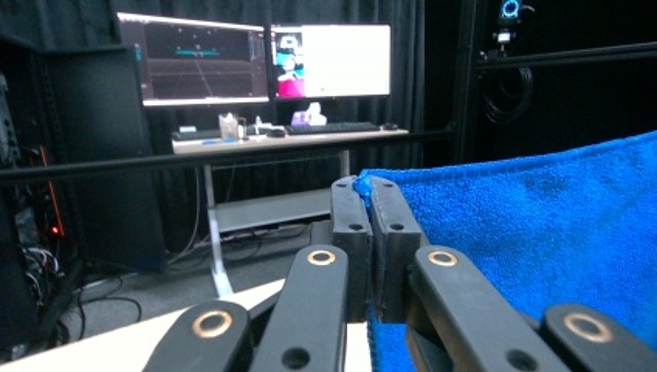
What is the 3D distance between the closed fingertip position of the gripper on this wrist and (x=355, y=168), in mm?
2272

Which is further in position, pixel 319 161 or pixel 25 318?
pixel 319 161

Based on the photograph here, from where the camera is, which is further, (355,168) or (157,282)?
(355,168)

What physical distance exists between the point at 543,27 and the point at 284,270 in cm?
156.7

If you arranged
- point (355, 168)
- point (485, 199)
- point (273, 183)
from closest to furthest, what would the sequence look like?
point (485, 199) < point (273, 183) < point (355, 168)

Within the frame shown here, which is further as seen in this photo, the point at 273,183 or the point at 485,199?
the point at 273,183

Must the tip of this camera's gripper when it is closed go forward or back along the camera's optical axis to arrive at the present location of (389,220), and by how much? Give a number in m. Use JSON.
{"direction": "back", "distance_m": 0.028}

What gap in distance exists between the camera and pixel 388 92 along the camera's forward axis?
1.79 metres

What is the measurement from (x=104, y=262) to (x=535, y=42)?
7.055 ft

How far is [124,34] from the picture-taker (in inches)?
50.81

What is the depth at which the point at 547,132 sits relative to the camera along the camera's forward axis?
1301 mm

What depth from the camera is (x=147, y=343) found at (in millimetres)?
424

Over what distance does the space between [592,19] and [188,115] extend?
1782 millimetres

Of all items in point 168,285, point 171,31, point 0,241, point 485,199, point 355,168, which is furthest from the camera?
point 355,168

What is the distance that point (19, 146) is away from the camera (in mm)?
1496

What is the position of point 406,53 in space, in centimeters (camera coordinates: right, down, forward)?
(55.7, -95.3, 240.4)

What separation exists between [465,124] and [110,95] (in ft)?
4.89

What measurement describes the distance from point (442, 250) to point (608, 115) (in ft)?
4.61

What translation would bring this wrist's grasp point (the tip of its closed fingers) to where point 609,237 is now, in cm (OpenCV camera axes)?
(15.6, 2.3, 8.3)

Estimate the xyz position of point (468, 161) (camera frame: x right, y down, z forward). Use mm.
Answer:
(631, -111, 1517)

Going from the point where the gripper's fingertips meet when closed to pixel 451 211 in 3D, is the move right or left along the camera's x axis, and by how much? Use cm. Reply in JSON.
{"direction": "right", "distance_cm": 5.2}

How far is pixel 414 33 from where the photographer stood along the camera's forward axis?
2386mm

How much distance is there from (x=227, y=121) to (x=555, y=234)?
4.123 ft

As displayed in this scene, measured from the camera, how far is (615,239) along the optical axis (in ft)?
0.65

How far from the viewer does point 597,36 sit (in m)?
1.10

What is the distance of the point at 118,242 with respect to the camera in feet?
5.15

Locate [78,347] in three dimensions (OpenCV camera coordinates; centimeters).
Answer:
(-31.3, 20.2, 41.7)
